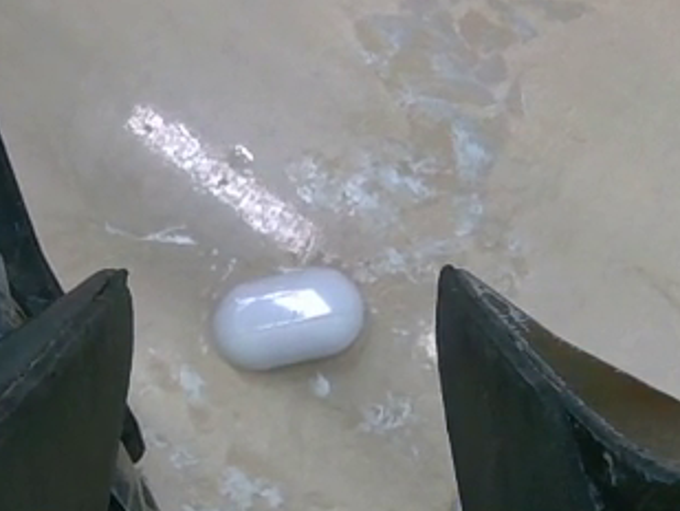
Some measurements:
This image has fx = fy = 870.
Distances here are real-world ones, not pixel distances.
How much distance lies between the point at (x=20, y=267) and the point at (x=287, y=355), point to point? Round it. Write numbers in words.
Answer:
twenty-three centimetres
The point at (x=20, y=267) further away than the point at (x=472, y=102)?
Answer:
nope
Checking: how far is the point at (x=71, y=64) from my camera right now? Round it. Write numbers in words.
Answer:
forty-five centimetres
